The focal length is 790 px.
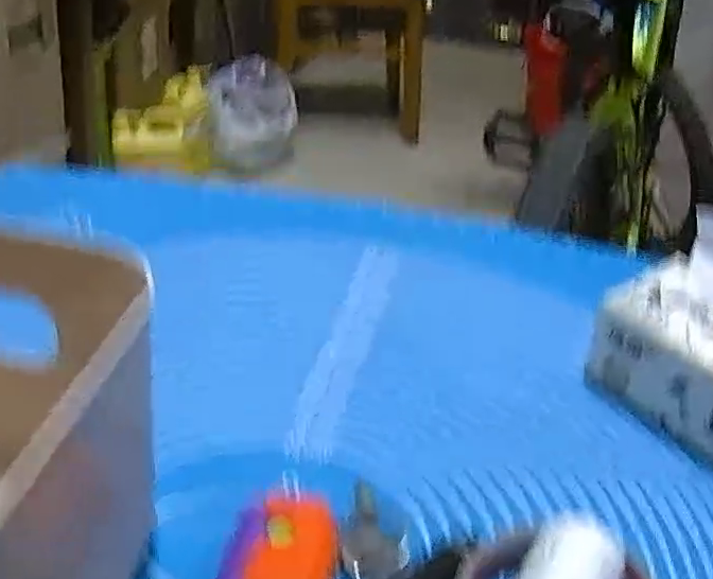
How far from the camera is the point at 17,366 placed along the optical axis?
30.4cm

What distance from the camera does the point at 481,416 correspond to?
0.391 meters

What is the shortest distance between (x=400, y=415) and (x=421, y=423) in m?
0.012

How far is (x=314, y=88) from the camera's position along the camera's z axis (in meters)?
2.419

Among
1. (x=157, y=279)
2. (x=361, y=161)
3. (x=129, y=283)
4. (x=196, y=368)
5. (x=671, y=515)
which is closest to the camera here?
(x=129, y=283)

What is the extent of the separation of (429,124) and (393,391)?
6.208 ft

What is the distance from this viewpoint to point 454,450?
1.199ft

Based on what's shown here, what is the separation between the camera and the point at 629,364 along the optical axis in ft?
1.311

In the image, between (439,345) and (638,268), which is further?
(638,268)

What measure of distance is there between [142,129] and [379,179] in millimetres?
586

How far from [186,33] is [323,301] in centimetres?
148.2

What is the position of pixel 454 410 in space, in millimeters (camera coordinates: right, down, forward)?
(49, 60, 392)

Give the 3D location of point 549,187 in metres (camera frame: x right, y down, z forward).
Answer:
(0.160, -0.089, 0.650)

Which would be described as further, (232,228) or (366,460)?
(232,228)

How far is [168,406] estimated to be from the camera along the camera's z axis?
37.9 cm

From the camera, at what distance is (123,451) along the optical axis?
240 mm

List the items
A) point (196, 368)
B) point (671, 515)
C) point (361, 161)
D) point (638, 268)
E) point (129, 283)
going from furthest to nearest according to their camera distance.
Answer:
1. point (361, 161)
2. point (638, 268)
3. point (196, 368)
4. point (671, 515)
5. point (129, 283)

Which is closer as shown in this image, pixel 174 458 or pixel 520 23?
pixel 174 458

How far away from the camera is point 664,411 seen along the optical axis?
1.268 feet

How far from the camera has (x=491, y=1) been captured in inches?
118.10

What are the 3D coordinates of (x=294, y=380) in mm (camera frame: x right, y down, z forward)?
(-32, 46, 404)

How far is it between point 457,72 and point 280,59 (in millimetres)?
1009

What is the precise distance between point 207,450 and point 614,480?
0.192 metres
